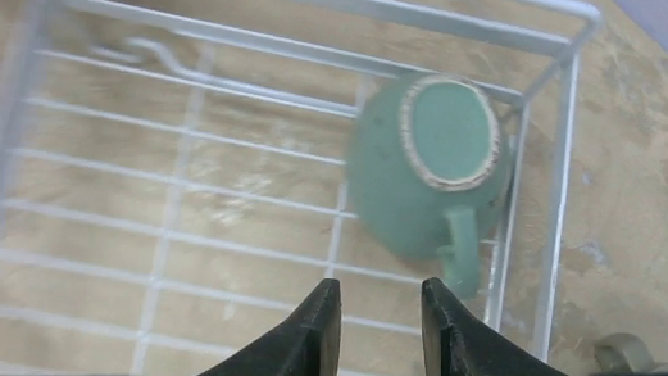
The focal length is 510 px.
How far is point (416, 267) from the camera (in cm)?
30.3
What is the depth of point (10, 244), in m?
0.28
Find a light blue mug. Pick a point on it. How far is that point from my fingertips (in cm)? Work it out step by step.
Where the fingertips would meet: at (380, 287), depth ~ 15.0 cm
Light blue mug: at (428, 153), depth ~ 20.5 cm
Ahead = object depth - fingertip depth = 20.5 - 15.0 = 5.5 cm
Right of the fingertips ~ 1.9 cm
Down from the fingertips ~ -4.9 cm
Total distance = sqrt(ahead**2 + right**2 + down**2) = sqrt(5.5**2 + 1.9**2 + (-4.9)**2) = 7.6 cm
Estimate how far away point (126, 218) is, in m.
0.29
